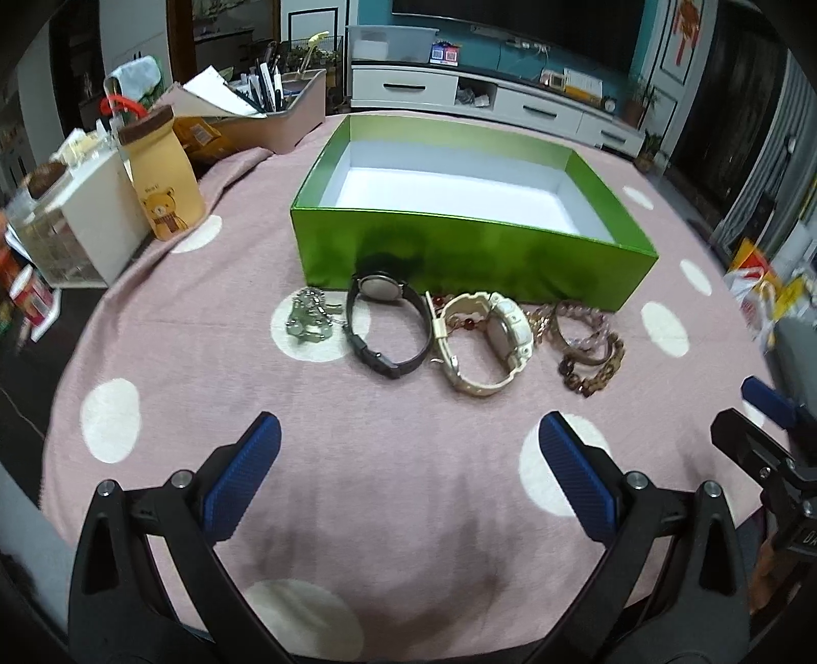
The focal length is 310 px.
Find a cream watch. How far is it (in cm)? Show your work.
Position in the image: (509, 333)
Edges: (439, 359), (528, 323)
Apparent span = sqrt((528 - 439)^2 + (359 - 323)^2) = 96 px
Actual span: about 5.8 cm
Distance = focal length * actual span / apparent span = 310 * 5.8 / 96 = 18.7 cm
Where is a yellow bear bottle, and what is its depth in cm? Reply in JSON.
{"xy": [166, 183], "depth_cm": 21.6}
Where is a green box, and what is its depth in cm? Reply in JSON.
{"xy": [449, 176], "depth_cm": 35.0}
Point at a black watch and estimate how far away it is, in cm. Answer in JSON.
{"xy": [378, 286], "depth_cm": 21.4}
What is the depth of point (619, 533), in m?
0.05
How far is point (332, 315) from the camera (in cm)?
22.2
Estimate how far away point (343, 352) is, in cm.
20.4
